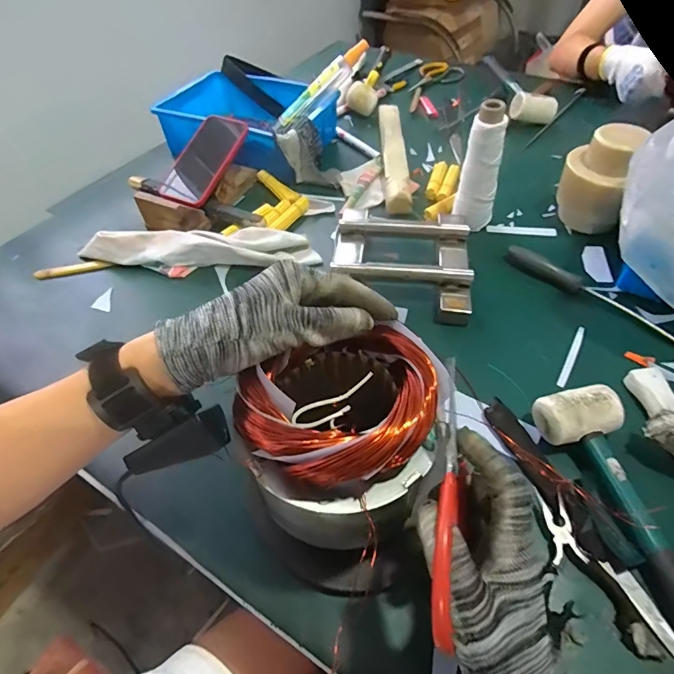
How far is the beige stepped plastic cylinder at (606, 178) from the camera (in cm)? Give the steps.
Opposite edges: (618, 122), (577, 232)
Physical span ≈ 15.9 cm
Span in the image = √((618 − 577)² + (232 − 122)²) = 117 px
Focal length ≈ 430 px
Depth = focal length × physical span ÷ span in the image = 430 × 15.9 ÷ 117 = 58.4 cm
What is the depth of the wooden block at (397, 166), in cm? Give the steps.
Opposite edges: (386, 104), (401, 215)
Physical span ≈ 19.5 cm
Span in the image = √((401 − 386)² + (215 − 104)²) = 112 px
Depth = focal length × physical span ÷ span in the image = 430 × 19.5 ÷ 112 = 74.9 cm
